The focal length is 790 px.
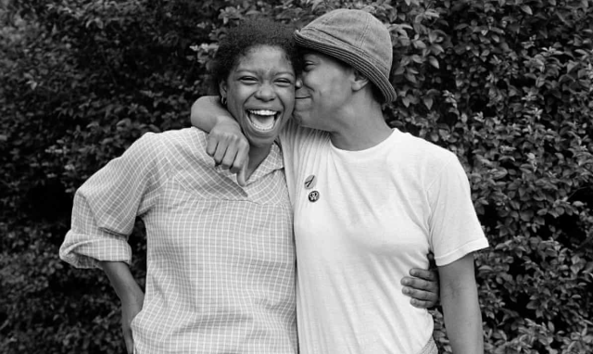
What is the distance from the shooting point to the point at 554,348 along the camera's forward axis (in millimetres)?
3588

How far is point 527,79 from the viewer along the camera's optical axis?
372cm

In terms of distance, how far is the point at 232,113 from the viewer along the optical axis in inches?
106

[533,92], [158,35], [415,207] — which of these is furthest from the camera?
[158,35]

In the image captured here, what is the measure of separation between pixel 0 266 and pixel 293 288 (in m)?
3.36

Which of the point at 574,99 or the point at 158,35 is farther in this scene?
the point at 158,35

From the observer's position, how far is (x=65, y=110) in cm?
512

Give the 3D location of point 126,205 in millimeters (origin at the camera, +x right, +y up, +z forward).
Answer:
(-571, -95, 2668)

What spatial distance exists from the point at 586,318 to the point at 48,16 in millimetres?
3665

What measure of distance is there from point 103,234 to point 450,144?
1.64 meters

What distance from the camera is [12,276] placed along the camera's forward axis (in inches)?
205

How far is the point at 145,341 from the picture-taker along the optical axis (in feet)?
8.36

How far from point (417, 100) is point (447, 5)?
0.48m

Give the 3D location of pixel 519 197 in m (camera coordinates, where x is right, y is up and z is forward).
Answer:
(0.99, -0.09, 3.53)

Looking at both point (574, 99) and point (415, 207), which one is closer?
point (415, 207)

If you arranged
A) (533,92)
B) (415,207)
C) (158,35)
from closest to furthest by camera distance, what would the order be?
(415,207)
(533,92)
(158,35)

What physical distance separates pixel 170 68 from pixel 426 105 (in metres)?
1.91

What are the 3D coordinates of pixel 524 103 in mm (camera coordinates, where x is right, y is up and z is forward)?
(1051, 339, 3652)

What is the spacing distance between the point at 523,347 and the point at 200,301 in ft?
5.25

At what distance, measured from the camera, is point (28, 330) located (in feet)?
17.6

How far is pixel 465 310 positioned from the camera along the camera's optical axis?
2.56 m

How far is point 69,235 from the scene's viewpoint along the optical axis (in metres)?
2.77

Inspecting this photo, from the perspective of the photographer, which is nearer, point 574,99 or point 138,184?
point 138,184
